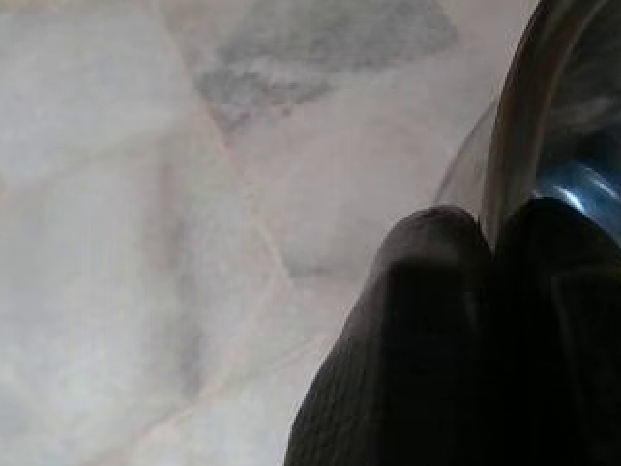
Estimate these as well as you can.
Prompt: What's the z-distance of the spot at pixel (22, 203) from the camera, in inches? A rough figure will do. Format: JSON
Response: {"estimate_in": 32}

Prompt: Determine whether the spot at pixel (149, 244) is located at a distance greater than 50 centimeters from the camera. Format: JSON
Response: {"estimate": true}

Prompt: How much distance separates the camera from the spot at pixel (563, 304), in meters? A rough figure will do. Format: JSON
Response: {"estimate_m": 0.07}

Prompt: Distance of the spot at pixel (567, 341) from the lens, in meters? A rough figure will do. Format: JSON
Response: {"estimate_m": 0.06}

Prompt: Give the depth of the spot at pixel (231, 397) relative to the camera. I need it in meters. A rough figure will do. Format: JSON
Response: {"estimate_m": 0.68}

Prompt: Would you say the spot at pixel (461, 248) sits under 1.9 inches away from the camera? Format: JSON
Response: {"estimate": false}

